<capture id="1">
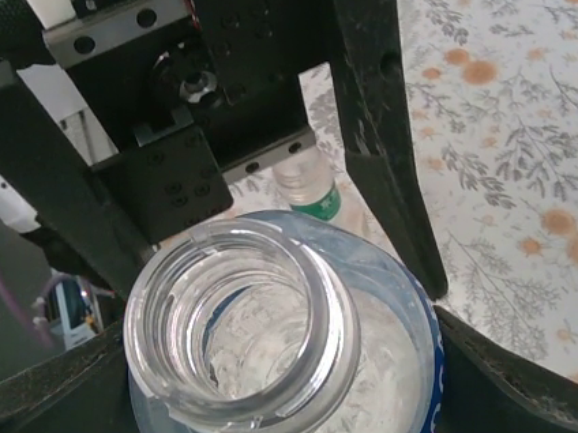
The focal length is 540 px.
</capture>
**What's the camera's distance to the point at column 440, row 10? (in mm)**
720 mm

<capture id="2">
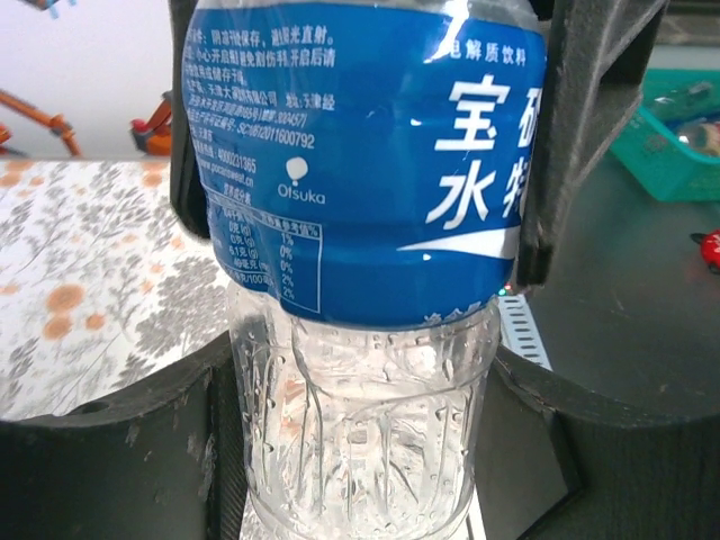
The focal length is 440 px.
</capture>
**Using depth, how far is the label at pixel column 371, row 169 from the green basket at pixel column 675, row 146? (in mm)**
751 mm

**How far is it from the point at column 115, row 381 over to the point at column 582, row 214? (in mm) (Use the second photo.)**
660 mm

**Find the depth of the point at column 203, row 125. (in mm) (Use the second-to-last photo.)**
205 mm

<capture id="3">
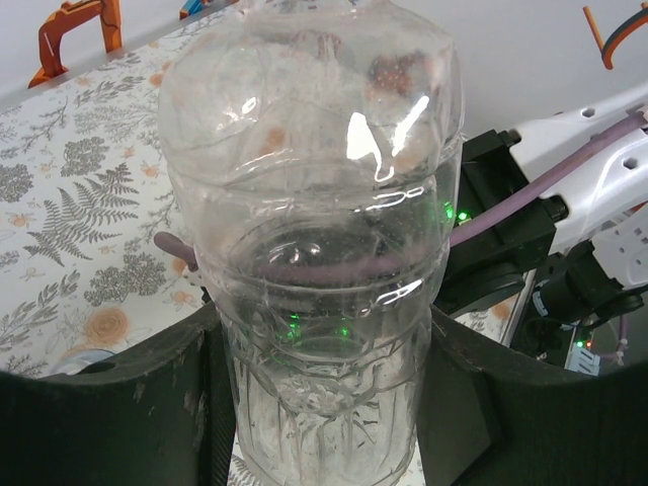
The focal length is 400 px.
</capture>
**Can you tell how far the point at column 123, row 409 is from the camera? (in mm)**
57 mm

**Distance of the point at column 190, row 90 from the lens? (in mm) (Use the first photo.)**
190 mm

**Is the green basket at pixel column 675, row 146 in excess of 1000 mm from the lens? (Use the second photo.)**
No

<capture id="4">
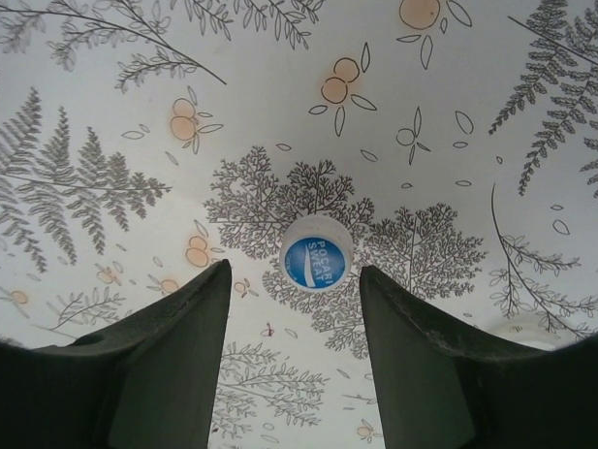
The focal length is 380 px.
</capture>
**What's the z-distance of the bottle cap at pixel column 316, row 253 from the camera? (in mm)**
149 mm

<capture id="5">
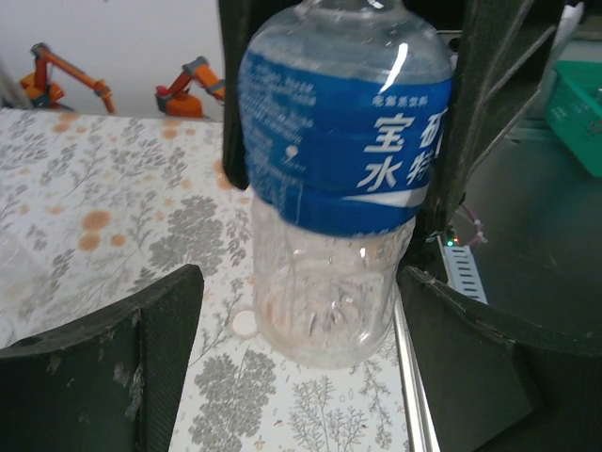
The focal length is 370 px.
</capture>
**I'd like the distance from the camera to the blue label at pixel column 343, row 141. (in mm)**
90 mm

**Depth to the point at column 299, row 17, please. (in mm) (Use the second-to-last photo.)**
129 mm

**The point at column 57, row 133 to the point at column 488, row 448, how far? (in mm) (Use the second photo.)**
845 mm

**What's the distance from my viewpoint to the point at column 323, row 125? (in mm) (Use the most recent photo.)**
89 mm

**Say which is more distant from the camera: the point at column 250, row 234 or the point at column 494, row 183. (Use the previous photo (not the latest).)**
The point at column 250, row 234

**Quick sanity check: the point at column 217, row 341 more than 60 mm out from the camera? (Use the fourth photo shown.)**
Yes

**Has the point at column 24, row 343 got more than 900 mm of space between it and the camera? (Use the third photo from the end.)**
No

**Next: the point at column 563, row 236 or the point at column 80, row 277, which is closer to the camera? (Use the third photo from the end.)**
The point at column 563, row 236

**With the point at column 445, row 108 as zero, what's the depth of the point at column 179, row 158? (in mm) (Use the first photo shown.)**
-428 mm

